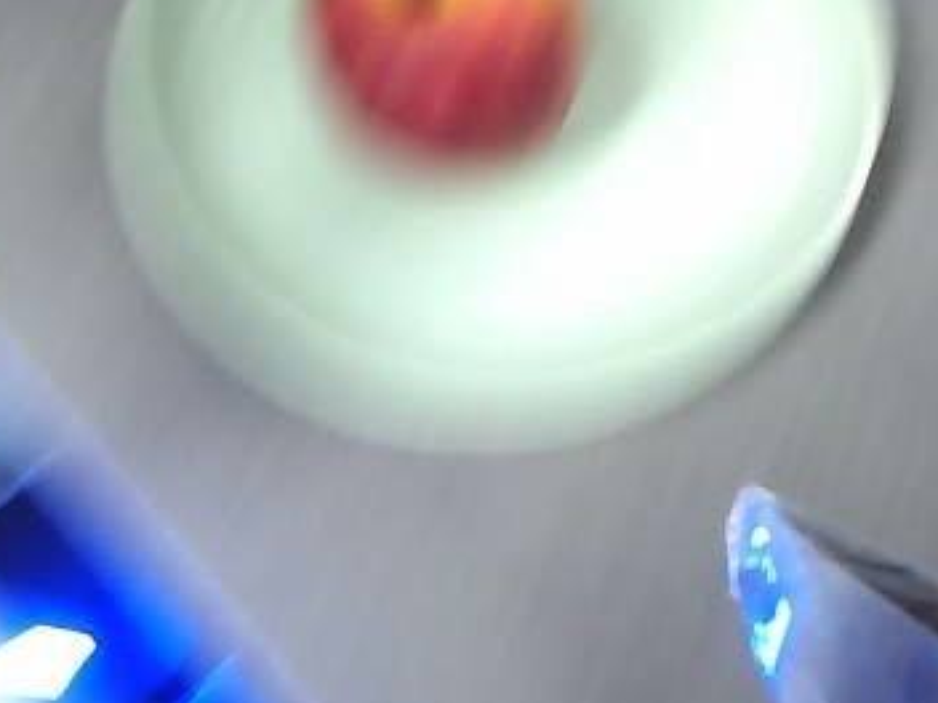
axial distance tip to the plate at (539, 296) (cm): 18.3
the plate lateral side relative to the gripper: right
